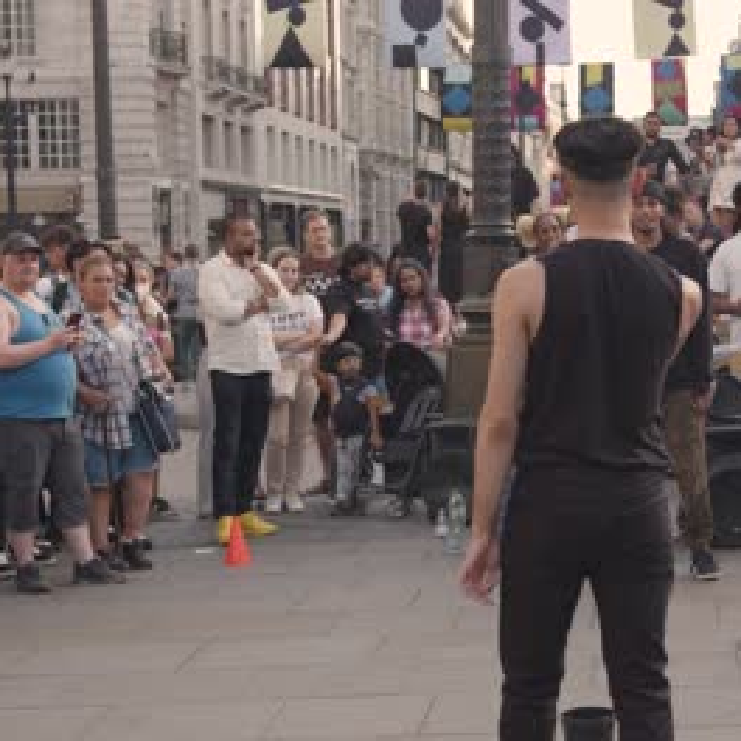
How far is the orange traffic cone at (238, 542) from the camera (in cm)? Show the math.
Edges: (236, 517), (236, 566)
True span: about 25.7 cm
Span in pixels = 566 - 517 = 49 px
Focal length: about 1900 px
Depth = focal length * true span / span in pixels = 1900 * 25.7 / 49 = 996.5 cm
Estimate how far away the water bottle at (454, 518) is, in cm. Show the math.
Edges: (457, 489), (454, 554)
True span: about 34.4 cm
Span in pixels = sqrt((457 - 454)^2 + (554 - 489)^2) = 65 px
Depth = focal length * true span / span in pixels = 1900 * 34.4 / 65 = 1005.5 cm
